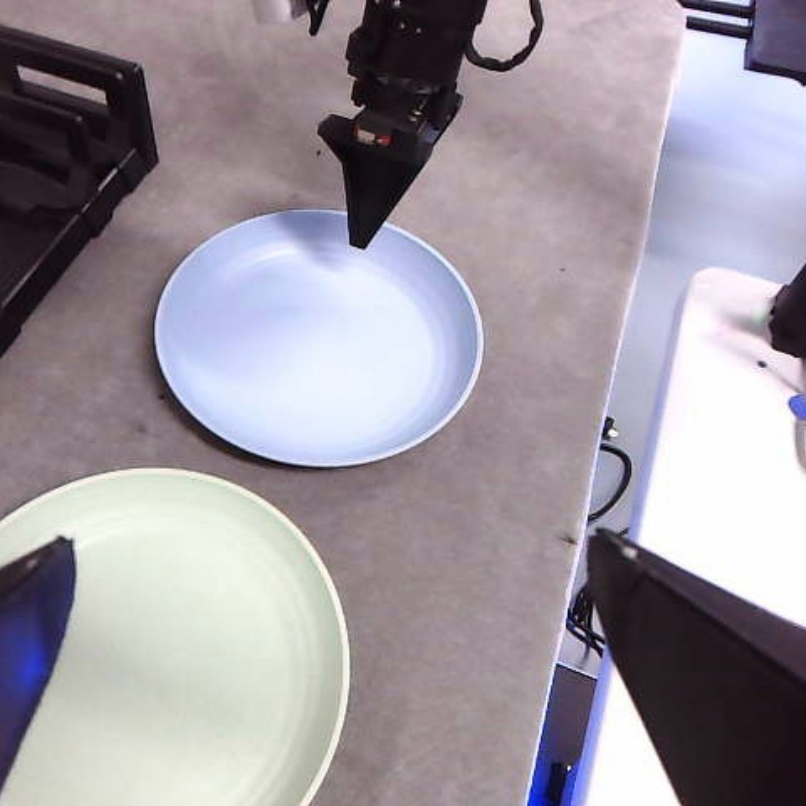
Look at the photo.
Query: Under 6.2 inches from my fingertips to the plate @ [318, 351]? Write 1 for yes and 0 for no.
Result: 0
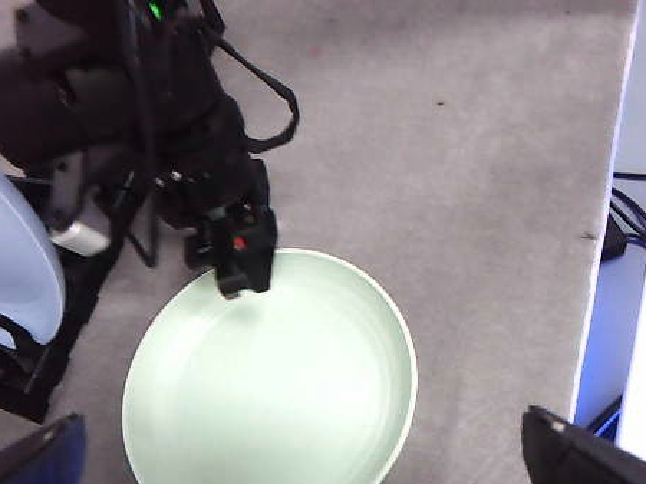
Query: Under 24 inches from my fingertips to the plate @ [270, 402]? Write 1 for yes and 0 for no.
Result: 1
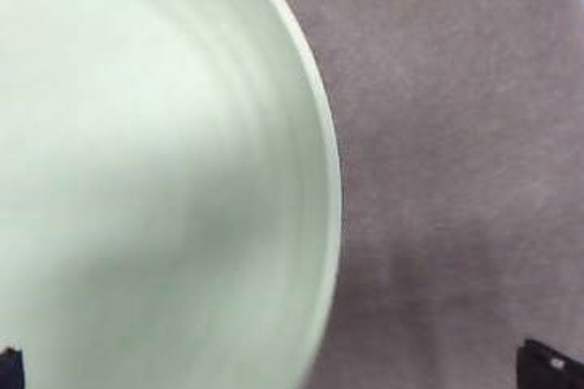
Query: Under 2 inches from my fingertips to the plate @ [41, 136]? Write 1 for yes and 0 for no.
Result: 0
